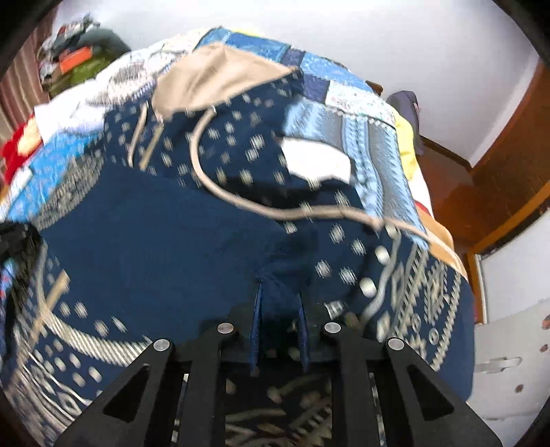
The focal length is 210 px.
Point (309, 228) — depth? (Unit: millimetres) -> 155 millimetres.
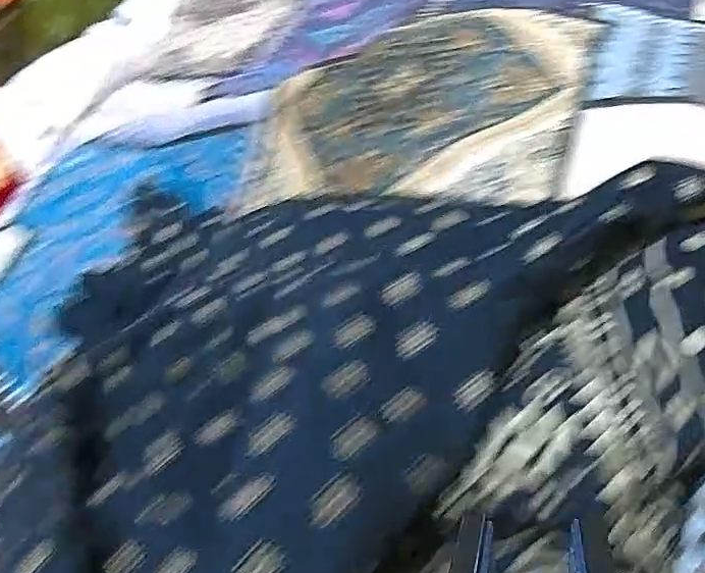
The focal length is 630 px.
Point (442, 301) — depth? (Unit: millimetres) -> 248 millimetres.
